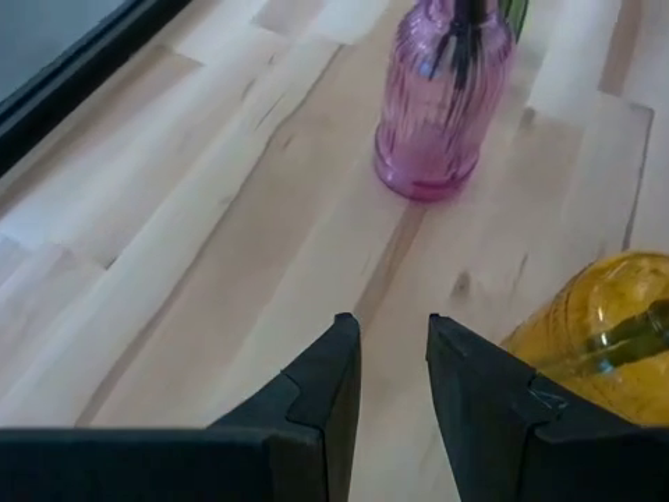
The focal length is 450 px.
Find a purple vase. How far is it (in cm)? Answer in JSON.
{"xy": [455, 41], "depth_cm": 19.9}
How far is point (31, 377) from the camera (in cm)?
21.8
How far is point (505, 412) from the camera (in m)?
0.064
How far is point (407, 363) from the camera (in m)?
0.231
